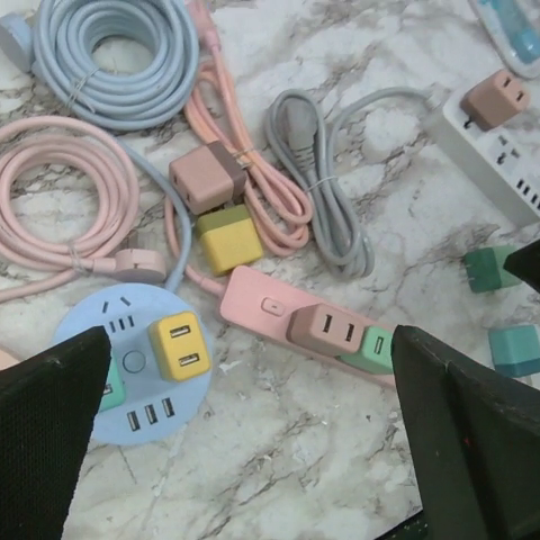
Along the camera's axes (x right, y down, z forward), how many m is the square teal plug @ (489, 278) from the gripper's fingertips in x, in y, and in z? Make each value positive if it lies on that axis's positive side of the fingertips.
(0.209, -0.016, 0.307)
Assuming camera axes x right, y down, z forward, what's the position vector of the teal charger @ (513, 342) with respect to the gripper fingertips, in m?
(0.230, 0.043, 0.303)
Compute the offset of the pink power strip from the fingertips (where they meet when closed) in the camera frame, x right, y down, z forward, in m.
(-0.003, 0.000, 0.218)
